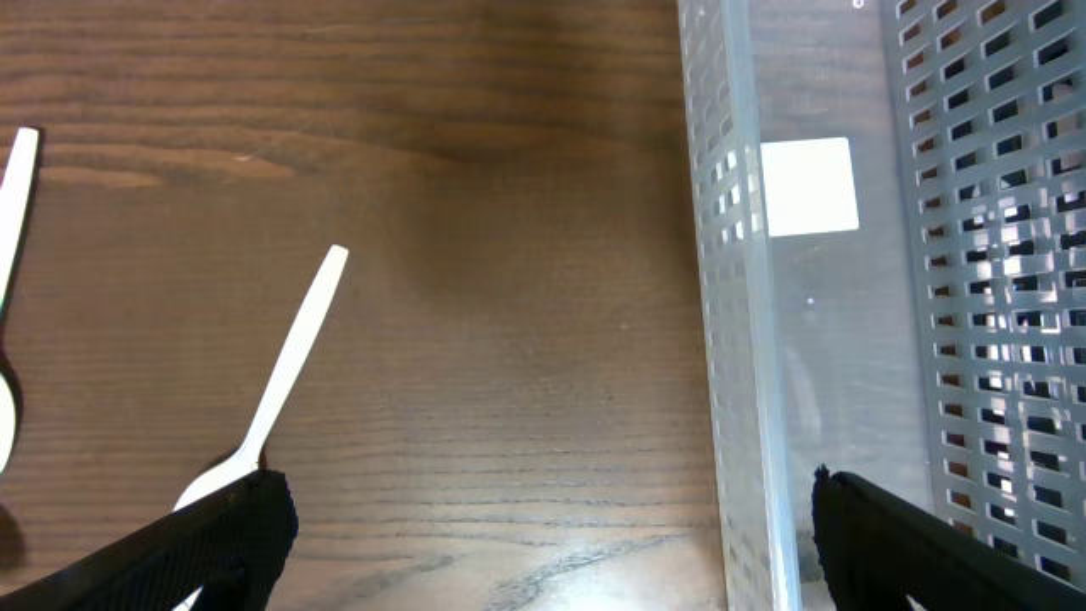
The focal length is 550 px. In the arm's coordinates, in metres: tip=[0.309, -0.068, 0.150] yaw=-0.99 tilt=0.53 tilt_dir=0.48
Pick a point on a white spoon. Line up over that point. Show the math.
White spoon: pixel (24, 150)
Spot straight below the gripper: (524, 403)
Error right in the picture ~ -0.231 m
Error up in the picture ~ 0.113 m
Picture right, in the arm's axes = (cos(yaw), sin(yaw)) = (cos(-0.99), sin(-0.99)) = (0.549, -0.836)
Picture up, in the arm's axes = (-sin(yaw), cos(yaw)) = (0.836, 0.549)
Move = error right * picture right + error up * picture up = -0.231 * (0.549, -0.836) + 0.113 * (0.836, 0.549) = (-0.032, 0.255) m
Target = tip + move = (0.309, -0.068) + (-0.032, 0.255) = (0.277, 0.187) m
Distance to move = sqrt((-0.032)**2 + 0.255**2) = 0.257 m
Lined up already (within 0.02 m)? 0.257 >= 0.02, so no
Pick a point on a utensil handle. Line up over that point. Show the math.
Utensil handle: pixel (323, 289)
Spot straight below the gripper: (524, 403)
Error right in the picture ~ -0.094 m
Error up in the picture ~ 0.051 m
Picture right, in the arm's axes = (cos(yaw), sin(yaw)) = (cos(-0.99), sin(-0.99)) = (0.549, -0.836)
Picture up, in the arm's axes = (-sin(yaw), cos(yaw)) = (0.836, 0.549)
Move = error right * picture right + error up * picture up = -0.094 * (0.549, -0.836) + 0.051 * (0.836, 0.549) = (-0.009, 0.107) m
Target = tip + move = (0.309, -0.068) + (-0.009, 0.107) = (0.300, 0.039) m
Distance to move = sqrt((-0.009)**2 + 0.107**2) = 0.107 m
Lined up already (within 0.02 m)? 0.107 >= 0.02, so no
